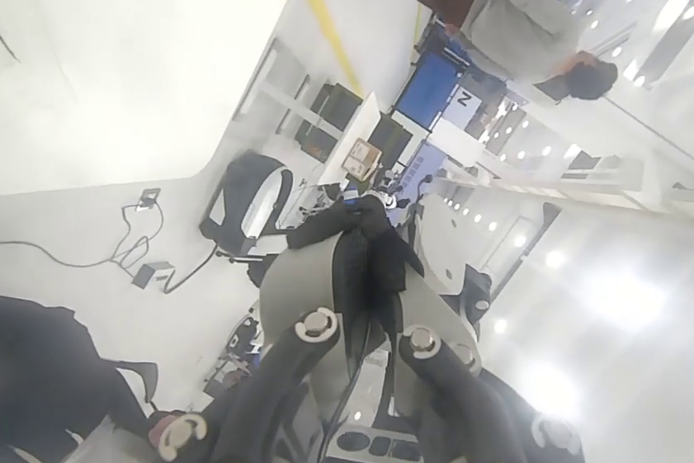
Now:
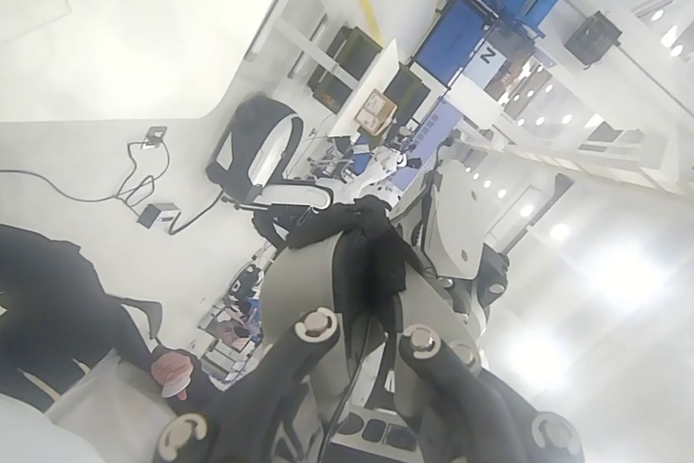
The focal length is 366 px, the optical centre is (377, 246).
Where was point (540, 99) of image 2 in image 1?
[518, 135]
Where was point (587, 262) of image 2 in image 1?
[586, 286]
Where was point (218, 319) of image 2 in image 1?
[216, 378]
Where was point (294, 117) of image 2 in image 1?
[283, 170]
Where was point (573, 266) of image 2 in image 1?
[572, 291]
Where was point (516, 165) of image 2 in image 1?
[503, 198]
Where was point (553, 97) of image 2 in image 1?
[530, 132]
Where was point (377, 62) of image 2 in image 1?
[359, 113]
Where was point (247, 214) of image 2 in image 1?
[242, 267]
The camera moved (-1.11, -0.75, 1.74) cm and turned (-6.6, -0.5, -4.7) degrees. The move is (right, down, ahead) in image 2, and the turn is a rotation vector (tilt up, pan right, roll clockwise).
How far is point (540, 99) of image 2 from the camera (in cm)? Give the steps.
In image 1: (518, 135)
Lens distortion: small
Corrected for the turn = (518, 135) rotated by (6.6, 0.5, 4.7) degrees = (538, 100)
Disparity in x = 538 - 540 = -2 px, too small to triangulate
Estimated depth ~ 647.2 cm
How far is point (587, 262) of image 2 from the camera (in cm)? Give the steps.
In image 1: (586, 286)
Lens distortion: small
Corrected for the turn = (586, 286) rotated by (6.6, 0.5, 4.7) degrees = (586, 261)
Disparity in x = 586 - 587 = -1 px, too small to triangulate
Estimated depth ~ 558.8 cm
